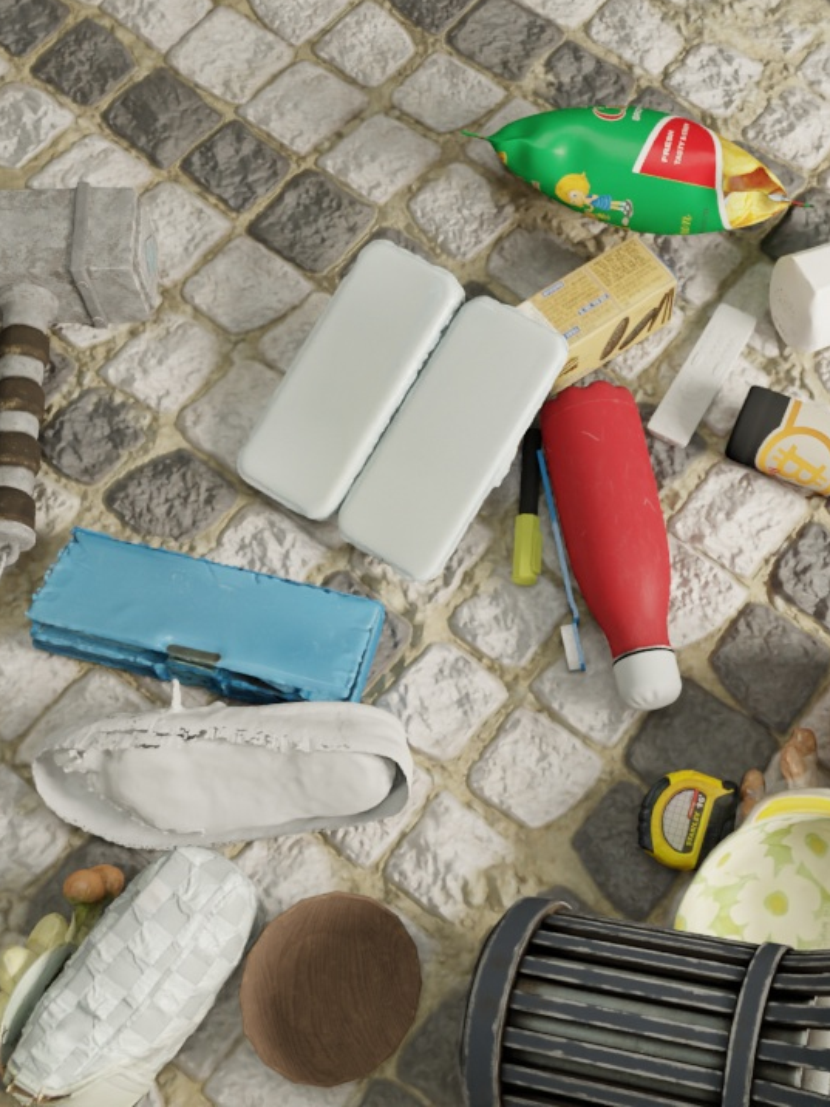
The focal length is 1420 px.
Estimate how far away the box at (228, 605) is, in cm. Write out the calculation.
Edges: (40, 586), (371, 668)
Physical size parallel to the image plane ≈ 23.5 cm
Size in the image = sqrt((371 - 40)^2 + (668 - 586)^2) = 341 px
Distance = focal length * physical size / size in the image = 1420 * 23.5 / 341 = 97.9 cm
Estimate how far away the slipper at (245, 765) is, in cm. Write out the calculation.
Edges: (33, 777), (409, 746)
Physical size parallel to the image plane ≈ 24.7 cm
Size in the image = sqrt((409 - 33)^2 + (777 - 746)^2) = 377 px
Distance = focal length * physical size / size in the image = 1420 * 24.7 / 377 = 93.0 cm
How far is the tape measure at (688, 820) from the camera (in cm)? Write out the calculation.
Edges: (637, 819), (736, 819)
Physical size parallel to the image plane ≈ 6.6 cm
Size in the image = 736 - 637 = 99 px
Distance = focal length * physical size / size in the image = 1420 * 6.6 / 99 = 94.7 cm
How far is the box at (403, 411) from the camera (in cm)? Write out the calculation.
Edges: (489, 297), (347, 542)
Physical size parallel to the image plane ≈ 20.3 cm
Size in the image = sqrt((489 - 347)^2 + (542 - 297)^2) = 283 px
Distance = focal length * physical size / size in the image = 1420 * 20.3 / 283 = 101.9 cm
